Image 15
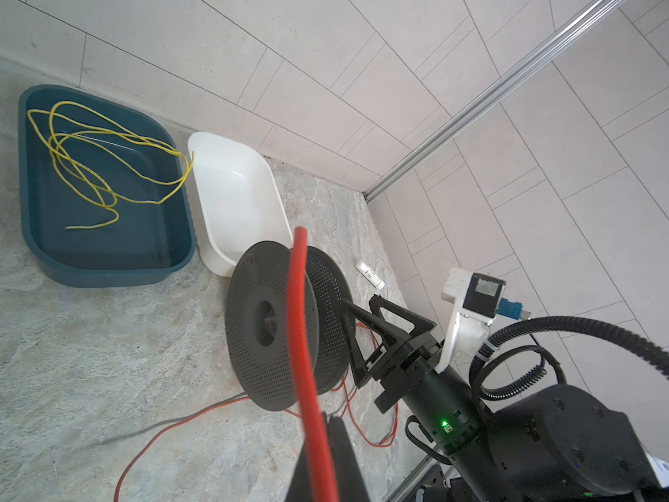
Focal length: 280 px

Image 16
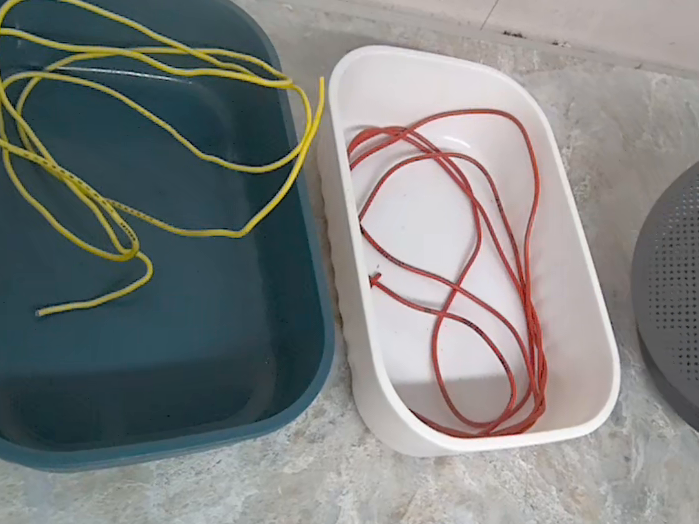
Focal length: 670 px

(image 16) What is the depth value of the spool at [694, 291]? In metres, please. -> 0.413 metres.
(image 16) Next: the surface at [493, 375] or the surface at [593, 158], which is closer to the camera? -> The surface at [493, 375].
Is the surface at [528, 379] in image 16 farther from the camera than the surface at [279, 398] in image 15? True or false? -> True.
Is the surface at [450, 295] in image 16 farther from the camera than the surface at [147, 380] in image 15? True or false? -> True.
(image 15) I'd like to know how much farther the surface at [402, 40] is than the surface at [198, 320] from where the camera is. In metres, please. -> 0.198 metres.
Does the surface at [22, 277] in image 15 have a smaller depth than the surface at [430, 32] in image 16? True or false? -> True.
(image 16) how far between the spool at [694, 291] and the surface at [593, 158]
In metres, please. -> 0.182 metres.
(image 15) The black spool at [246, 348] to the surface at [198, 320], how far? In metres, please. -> 0.085 metres.
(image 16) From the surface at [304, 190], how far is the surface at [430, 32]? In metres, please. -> 0.255 metres.
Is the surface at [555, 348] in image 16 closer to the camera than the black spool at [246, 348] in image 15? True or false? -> False.
